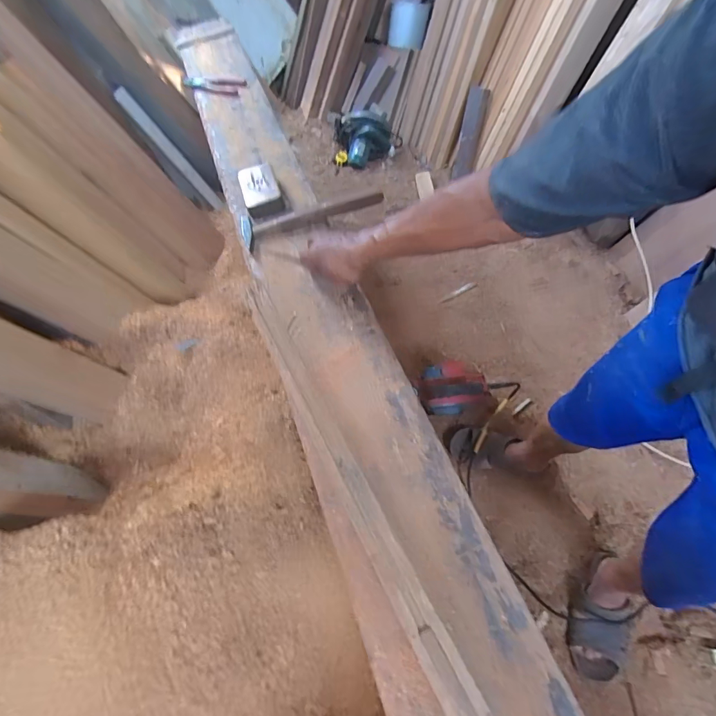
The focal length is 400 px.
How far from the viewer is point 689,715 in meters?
0.850

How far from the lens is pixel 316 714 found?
583 mm

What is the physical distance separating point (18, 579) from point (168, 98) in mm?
1505

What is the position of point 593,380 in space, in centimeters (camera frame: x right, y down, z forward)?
(39.7, 3.9, 67.4)

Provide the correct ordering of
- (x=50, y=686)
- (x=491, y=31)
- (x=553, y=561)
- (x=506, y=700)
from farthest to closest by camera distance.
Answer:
(x=491, y=31) > (x=553, y=561) > (x=50, y=686) > (x=506, y=700)

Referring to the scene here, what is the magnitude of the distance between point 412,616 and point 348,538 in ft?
0.440

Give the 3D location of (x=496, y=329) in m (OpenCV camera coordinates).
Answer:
(0.469, -0.095, 1.350)

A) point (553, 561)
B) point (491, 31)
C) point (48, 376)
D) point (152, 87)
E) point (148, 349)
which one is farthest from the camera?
point (491, 31)

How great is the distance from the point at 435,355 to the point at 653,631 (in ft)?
2.890

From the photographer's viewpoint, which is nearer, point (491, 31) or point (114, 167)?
point (114, 167)

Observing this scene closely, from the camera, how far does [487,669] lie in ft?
1.327

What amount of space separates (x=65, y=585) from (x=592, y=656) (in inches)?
42.08

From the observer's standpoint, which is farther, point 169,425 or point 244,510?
point 169,425

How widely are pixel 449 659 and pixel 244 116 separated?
114.4 cm

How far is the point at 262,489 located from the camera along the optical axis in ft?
2.228

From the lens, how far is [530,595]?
98.1 centimetres

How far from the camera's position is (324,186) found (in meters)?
1.751

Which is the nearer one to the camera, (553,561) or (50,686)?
(50,686)

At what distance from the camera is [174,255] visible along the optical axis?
4.076 feet

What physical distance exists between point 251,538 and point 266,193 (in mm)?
629

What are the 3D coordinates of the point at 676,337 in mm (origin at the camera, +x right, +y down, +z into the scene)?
(421, -27, 529)

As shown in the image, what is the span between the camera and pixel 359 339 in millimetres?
629

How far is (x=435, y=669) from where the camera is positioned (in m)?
0.355
